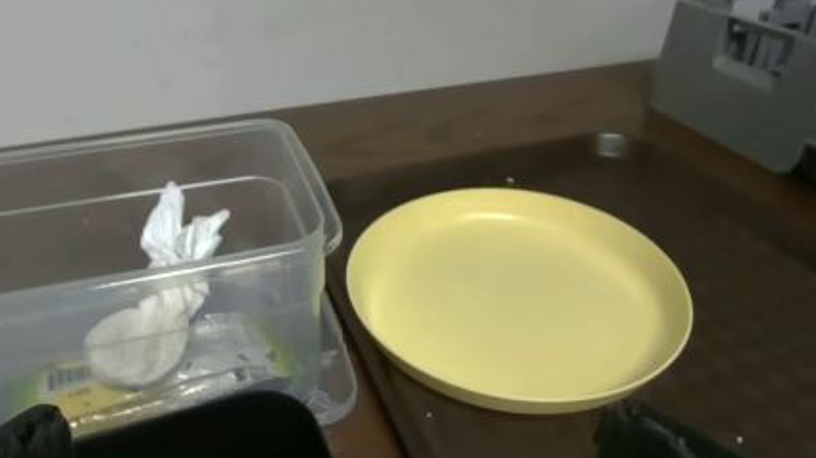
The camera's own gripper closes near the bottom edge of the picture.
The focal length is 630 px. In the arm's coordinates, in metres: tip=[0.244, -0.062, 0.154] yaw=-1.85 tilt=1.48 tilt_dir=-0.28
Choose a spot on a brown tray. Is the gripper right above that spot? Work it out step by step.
Brown tray: at (803, 380)
Going straight down, the gripper lands: below the image
Error right in the image ≈ 0.230 m
Error up in the image ≈ 0.154 m
Image right, in the arm's axes = (cos(yaw), sin(yaw)) = (cos(-1.85), sin(-1.85)) = (-0.276, -0.961)
Image up, in the arm's axes = (-sin(yaw), cos(yaw)) = (0.961, -0.276)
Move = error right × image right + error up × image up = 0.230 × (-0.276, -0.961) + 0.154 × (0.961, -0.276) = (0.085, -0.264) m
Goal = tip + move = (0.244, -0.062) + (0.085, -0.264) = (0.329, -0.326) m
Length of the move = √(0.085² + (-0.264)²) = 0.277 m
Lined up (within 0.02 m)? 0.277 ≥ 0.02, so no
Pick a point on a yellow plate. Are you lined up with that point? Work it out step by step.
Yellow plate: at (522, 301)
Going straight down, the gripper lands: below the image
Error right in the image ≈ 0.105 m
Error up in the image ≈ 0.216 m
Image right, in the arm's axes = (cos(yaw), sin(yaw)) = (cos(-1.85), sin(-1.85)) = (-0.276, -0.961)
Image up, in the arm's axes = (-sin(yaw), cos(yaw)) = (0.961, -0.276)
Move = error right × image right + error up × image up = 0.105 × (-0.276, -0.961) + 0.216 × (0.961, -0.276) = (0.179, -0.161) m
Goal = tip + move = (0.244, -0.062) + (0.179, -0.161) = (0.423, -0.223) m
Length of the move = √(0.179² + (-0.161)²) = 0.241 m
Lined up (within 0.02 m)? 0.241 ≥ 0.02, so no
